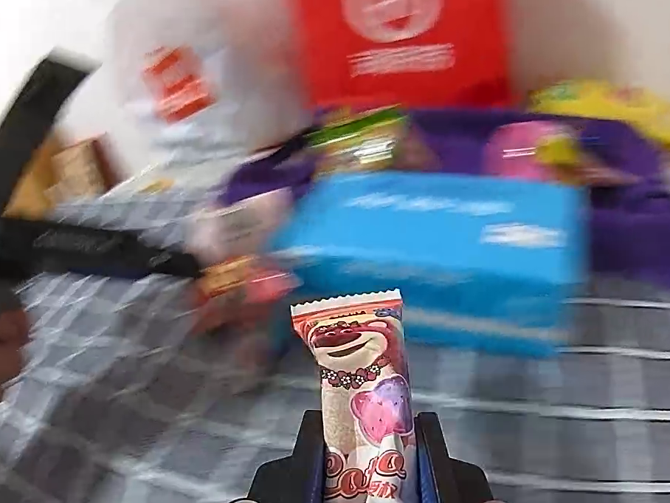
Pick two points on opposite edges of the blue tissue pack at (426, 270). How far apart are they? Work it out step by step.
Physical span ≈ 9.3 cm
Endpoints: (419, 340), (437, 173)
Apparent span = √((437 - 419)² + (340 - 173)²) = 168 px
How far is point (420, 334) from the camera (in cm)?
23.3
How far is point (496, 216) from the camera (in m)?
0.208
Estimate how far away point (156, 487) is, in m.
0.182
